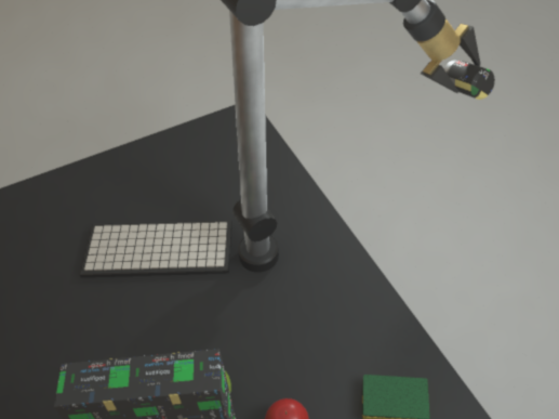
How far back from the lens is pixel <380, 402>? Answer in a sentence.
Along the camera's viewing axis, pixel <380, 402> is 111 cm out.
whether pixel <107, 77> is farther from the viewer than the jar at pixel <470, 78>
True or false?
true
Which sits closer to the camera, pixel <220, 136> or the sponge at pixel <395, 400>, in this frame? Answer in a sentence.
Between the sponge at pixel <395, 400> and pixel <220, 136>, the nearer to the camera turns out to be the sponge at pixel <395, 400>.
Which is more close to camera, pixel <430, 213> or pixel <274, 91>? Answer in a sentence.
Checking pixel <430, 213> against pixel <274, 91>, the one with less depth is pixel <430, 213>.
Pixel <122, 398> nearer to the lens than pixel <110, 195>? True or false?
true
